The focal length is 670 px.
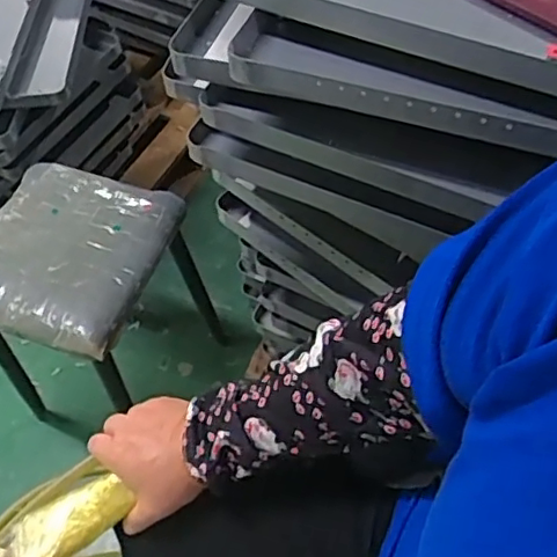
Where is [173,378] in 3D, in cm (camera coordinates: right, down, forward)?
(-20.3, 19.0, 129.9)

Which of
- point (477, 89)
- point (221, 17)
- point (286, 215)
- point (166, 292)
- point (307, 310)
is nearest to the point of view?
point (477, 89)

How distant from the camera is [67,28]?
1234 millimetres

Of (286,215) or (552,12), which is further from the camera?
(286,215)

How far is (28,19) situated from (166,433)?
3.179 ft

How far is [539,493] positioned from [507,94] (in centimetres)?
39.0

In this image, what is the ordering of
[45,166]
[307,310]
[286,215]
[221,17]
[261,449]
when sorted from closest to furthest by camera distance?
[261,449] < [221,17] < [286,215] < [307,310] < [45,166]

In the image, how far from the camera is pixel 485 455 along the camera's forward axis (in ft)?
0.974

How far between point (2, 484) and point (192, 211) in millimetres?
621

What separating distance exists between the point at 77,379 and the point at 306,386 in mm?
911

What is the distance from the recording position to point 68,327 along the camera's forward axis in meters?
0.866

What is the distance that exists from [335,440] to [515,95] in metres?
0.318

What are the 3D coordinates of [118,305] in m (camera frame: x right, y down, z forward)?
(-0.207, 0.034, 0.870)

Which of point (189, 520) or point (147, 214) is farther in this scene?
point (147, 214)

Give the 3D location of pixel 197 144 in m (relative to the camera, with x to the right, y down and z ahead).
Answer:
(-0.085, -0.141, 0.694)

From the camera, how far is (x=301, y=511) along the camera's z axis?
54.5cm

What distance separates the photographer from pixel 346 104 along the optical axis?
57.0 centimetres

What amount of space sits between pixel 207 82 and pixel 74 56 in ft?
2.336

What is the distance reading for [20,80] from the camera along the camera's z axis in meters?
1.128

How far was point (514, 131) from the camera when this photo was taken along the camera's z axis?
526 mm

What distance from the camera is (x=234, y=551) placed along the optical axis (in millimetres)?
565

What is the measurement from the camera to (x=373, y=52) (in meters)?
0.594

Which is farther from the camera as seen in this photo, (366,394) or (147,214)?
(147,214)
